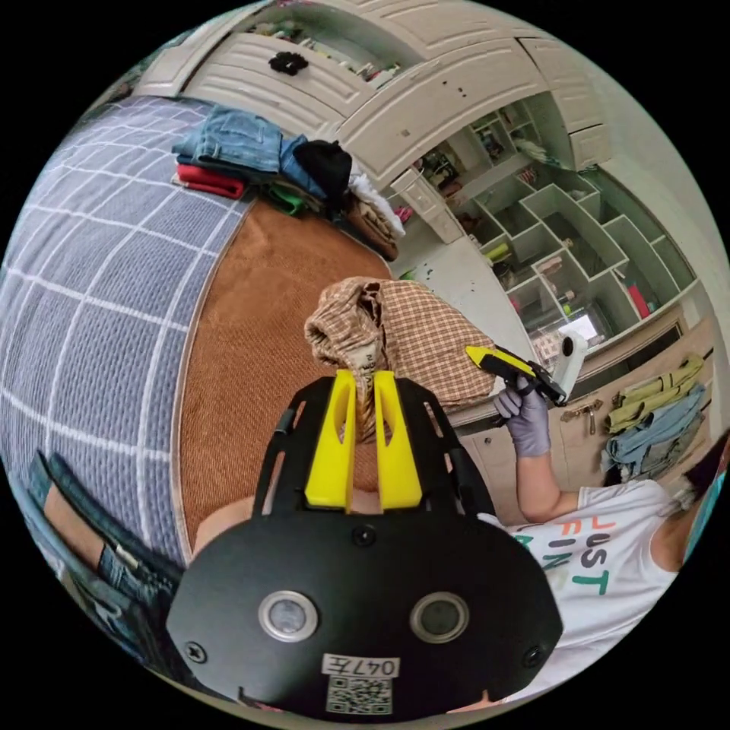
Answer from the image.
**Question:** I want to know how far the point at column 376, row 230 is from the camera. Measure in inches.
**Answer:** Approx. 45.0 in

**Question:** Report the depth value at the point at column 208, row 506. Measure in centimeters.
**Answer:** Approx. 29.7 cm

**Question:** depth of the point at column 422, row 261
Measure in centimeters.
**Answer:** Approx. 270.6 cm

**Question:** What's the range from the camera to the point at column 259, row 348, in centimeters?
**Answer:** Approx. 52.3 cm

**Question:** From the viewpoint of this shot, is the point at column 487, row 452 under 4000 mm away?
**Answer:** Yes

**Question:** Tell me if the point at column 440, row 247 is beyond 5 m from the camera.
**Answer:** No

